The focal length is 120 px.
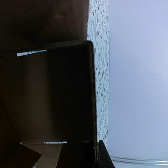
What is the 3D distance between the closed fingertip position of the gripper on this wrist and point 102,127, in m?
0.453

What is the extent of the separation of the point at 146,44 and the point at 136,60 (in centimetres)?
9.3

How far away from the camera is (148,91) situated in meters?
0.512

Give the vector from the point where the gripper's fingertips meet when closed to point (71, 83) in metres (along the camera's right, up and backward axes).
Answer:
(-0.023, 0.053, -0.035)

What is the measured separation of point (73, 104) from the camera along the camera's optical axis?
0.133 m

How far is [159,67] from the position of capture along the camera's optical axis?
0.476m

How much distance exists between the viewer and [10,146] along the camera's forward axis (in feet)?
0.425

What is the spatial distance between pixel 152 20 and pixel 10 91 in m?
0.618

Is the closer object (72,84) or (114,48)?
(72,84)

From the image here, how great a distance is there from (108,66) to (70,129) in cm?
46.7

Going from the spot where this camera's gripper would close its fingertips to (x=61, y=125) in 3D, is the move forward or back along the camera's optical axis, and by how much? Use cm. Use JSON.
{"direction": "forward", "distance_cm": 4.8}

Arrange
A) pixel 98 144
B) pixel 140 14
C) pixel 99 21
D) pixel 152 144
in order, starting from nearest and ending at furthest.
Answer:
pixel 98 144 → pixel 99 21 → pixel 140 14 → pixel 152 144

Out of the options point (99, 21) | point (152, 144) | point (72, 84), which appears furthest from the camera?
point (152, 144)

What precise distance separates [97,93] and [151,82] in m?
0.282

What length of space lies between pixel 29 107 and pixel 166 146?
711mm

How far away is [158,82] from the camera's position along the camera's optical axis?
48.6cm

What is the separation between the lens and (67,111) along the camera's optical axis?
13.6 centimetres

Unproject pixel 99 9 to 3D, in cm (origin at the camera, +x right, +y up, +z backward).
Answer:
(5.7, 29.4, -40.4)

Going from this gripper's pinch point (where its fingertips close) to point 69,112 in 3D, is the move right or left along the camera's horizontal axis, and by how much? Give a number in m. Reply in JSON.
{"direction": "left", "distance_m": 0.026}

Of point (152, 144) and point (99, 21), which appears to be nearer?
point (99, 21)

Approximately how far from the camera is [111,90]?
59.0 centimetres

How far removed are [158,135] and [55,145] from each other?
0.598 m

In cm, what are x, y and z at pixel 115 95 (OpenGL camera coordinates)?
(15.9, -5.6, -58.4)

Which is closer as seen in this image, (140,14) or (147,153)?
(140,14)

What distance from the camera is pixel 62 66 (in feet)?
0.408

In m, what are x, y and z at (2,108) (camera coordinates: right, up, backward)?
(-0.111, -0.033, -0.133)

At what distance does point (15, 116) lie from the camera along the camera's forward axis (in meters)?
0.142
